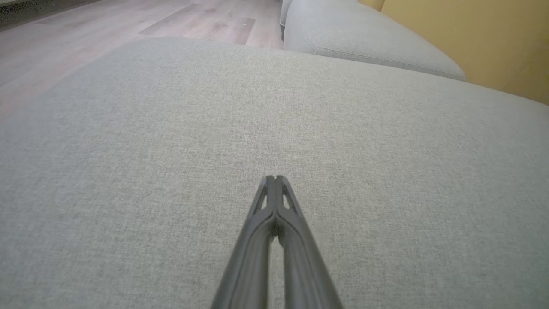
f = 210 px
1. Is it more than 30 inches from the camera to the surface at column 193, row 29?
yes
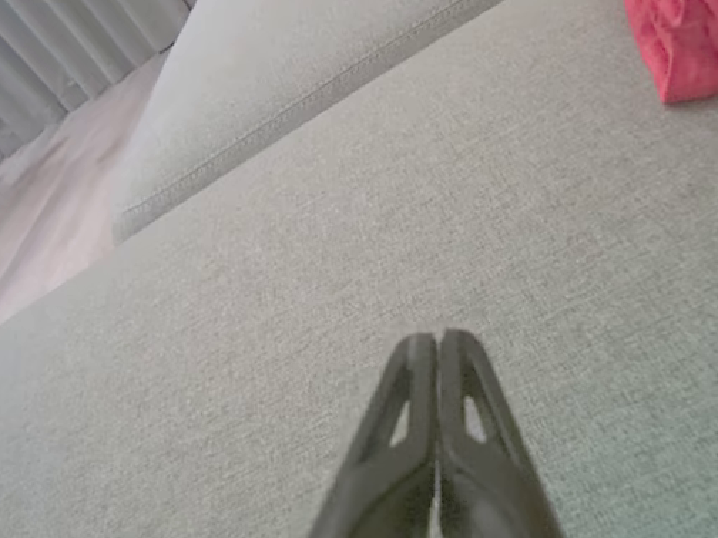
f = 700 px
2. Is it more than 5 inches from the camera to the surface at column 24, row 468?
yes
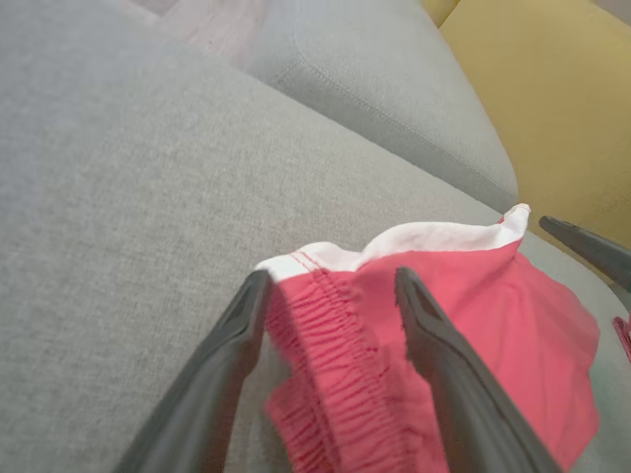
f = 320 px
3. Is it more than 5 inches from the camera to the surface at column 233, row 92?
yes
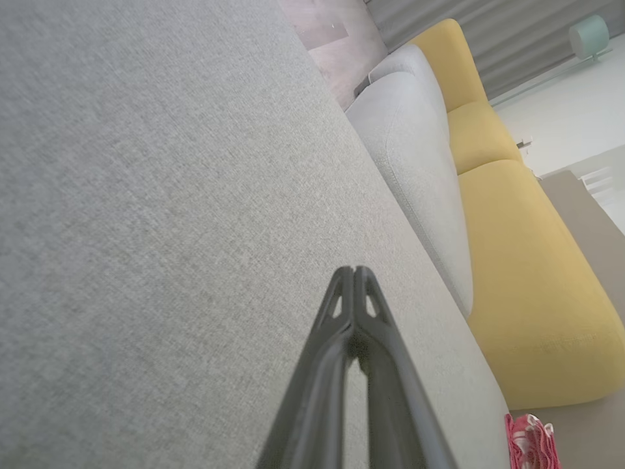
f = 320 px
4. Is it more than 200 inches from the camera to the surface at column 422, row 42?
no
